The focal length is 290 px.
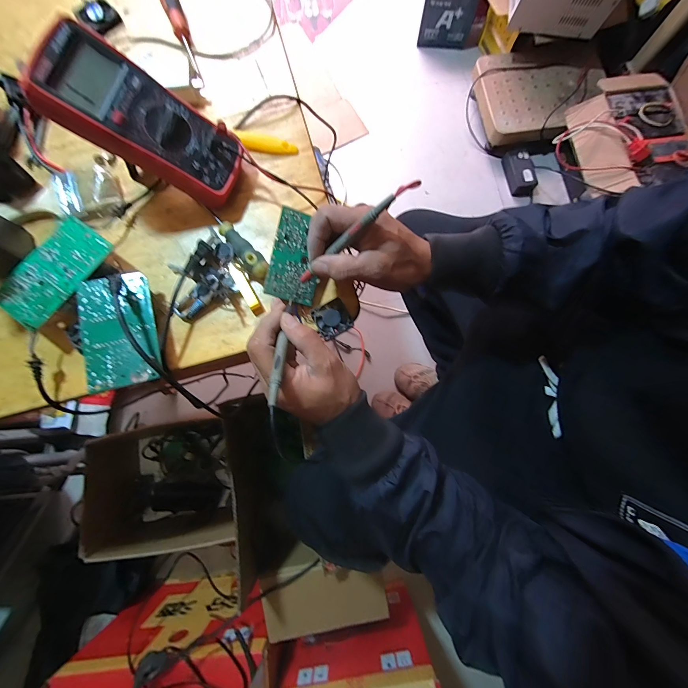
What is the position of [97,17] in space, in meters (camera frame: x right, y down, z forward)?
(-0.356, -0.470, 0.425)

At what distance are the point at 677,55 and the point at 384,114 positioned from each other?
925mm

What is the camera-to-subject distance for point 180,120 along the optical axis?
323 millimetres

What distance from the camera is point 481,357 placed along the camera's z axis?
0.437 m

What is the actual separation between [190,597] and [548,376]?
2.935ft

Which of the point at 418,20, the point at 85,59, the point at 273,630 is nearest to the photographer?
the point at 85,59

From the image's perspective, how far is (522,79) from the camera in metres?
0.944

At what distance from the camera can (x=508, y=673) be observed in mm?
230

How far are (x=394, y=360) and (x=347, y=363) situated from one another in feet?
0.462

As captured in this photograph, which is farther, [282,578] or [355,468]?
[282,578]

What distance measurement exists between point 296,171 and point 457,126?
0.954 metres

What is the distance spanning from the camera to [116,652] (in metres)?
0.544

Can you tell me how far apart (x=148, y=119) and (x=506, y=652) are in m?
0.588

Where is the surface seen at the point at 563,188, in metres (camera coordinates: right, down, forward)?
(0.714, -0.504, 0.955)

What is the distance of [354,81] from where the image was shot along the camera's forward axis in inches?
41.52

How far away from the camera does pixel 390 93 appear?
1055 mm

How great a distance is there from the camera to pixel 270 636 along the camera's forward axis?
0.516m

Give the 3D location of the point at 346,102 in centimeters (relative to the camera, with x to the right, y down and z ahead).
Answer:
(0.9, -85.5, 104.3)

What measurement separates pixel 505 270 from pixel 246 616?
2.576 ft

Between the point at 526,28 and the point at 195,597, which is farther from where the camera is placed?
the point at 526,28

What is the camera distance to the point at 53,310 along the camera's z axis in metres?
0.322

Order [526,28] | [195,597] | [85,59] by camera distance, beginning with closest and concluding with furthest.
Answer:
[85,59]
[195,597]
[526,28]

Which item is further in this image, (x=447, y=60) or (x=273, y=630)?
(x=447, y=60)
